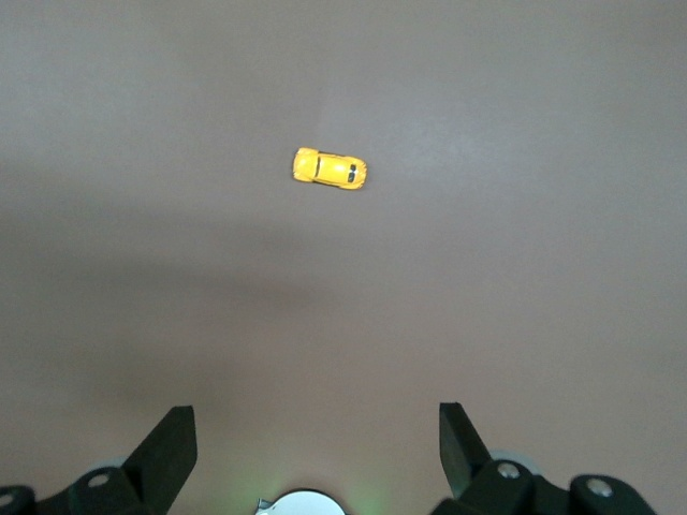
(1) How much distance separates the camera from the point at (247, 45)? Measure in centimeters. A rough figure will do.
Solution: About 59 centimeters.
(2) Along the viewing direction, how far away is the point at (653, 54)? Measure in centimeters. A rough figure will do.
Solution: About 58 centimeters.
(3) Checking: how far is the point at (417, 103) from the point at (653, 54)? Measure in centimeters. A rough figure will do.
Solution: approx 34 centimeters
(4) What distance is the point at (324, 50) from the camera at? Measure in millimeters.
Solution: The point at (324, 50) sits about 589 millimeters away.
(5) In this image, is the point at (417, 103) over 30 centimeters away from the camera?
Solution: yes
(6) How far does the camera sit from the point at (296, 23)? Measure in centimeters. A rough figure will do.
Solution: 58 centimeters, roughly.
